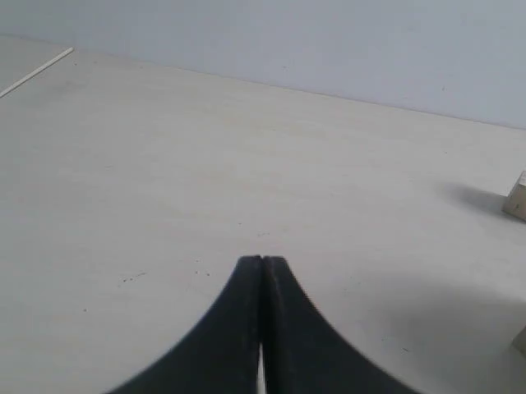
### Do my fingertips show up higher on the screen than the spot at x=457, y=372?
yes

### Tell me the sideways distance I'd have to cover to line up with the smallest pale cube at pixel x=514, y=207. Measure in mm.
right 279 millimetres

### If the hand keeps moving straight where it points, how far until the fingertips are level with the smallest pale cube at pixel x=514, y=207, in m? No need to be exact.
roughly 0.31 metres

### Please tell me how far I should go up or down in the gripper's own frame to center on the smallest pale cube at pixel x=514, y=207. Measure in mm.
down 117 millimetres

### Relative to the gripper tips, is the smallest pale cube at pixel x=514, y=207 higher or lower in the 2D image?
higher

